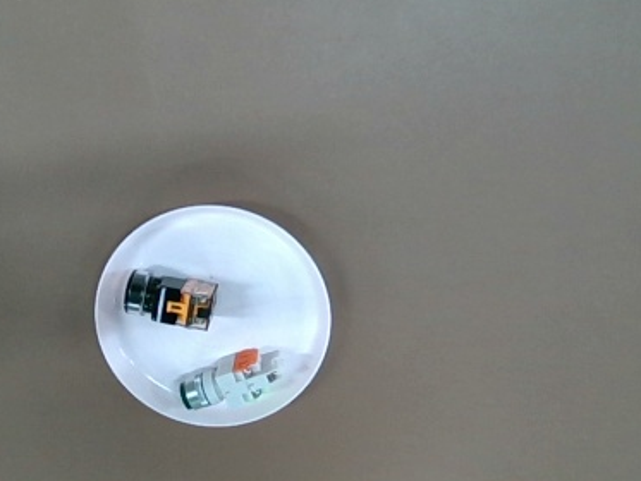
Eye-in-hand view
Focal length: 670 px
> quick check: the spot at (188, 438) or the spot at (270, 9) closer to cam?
The spot at (270, 9), it seems.
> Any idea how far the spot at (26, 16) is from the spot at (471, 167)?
My estimate is 13.7 inches.
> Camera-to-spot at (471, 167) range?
It's roughly 20.2 inches from the lens.
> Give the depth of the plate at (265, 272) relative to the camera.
About 20.7 inches.
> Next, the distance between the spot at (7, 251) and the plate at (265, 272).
roughly 8.1 inches
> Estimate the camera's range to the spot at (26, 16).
Approximately 18.9 inches.
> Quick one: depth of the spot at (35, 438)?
About 22.0 inches from the camera.
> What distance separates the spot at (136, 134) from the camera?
Depth: 19.8 inches.
